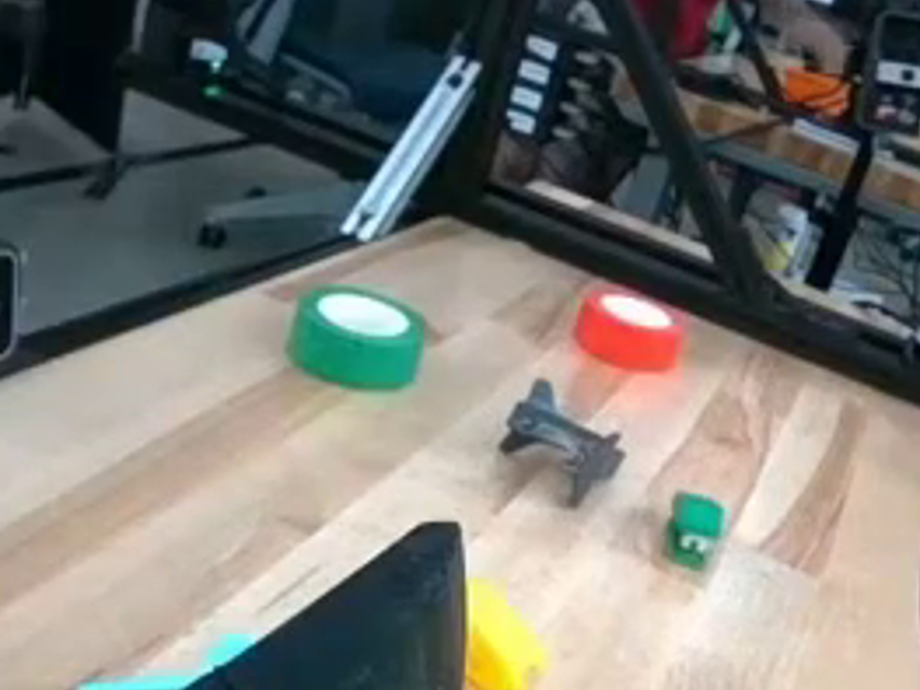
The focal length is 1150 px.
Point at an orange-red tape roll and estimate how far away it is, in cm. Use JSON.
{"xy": [631, 327], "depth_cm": 63.9}
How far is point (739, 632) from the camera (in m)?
0.433
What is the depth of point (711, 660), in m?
0.410
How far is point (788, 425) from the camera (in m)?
0.641
